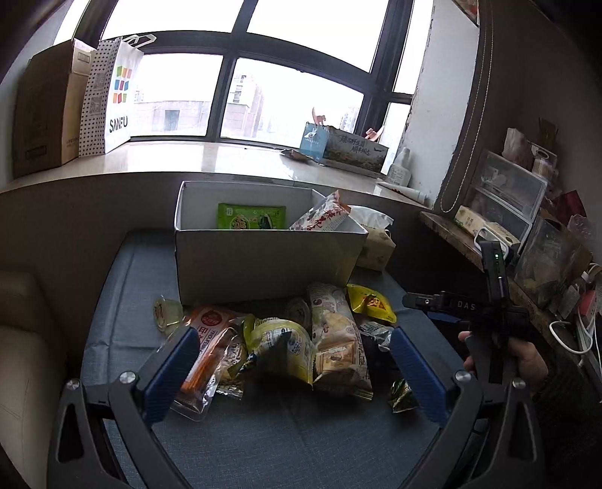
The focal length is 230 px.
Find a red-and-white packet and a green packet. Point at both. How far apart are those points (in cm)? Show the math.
Red-and-white packet: at (324, 216), depth ≈ 40.8 cm
Green packet: at (250, 217), depth ≈ 46.7 cm
Difference across the image ≈ 14.5 cm
Depth difference = 46.7 - 40.8 = 5.9 cm
Straight-line distance = √(difference across the image² + depth difference²) = √(14.5² + 5.9²) = 15.7 cm
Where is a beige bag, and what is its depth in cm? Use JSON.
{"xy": [339, 335], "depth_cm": 26.4}
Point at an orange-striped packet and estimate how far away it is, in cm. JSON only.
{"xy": [205, 346], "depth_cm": 22.5}
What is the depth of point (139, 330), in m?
0.241
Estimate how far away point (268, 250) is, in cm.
30.6
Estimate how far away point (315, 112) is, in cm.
85.7
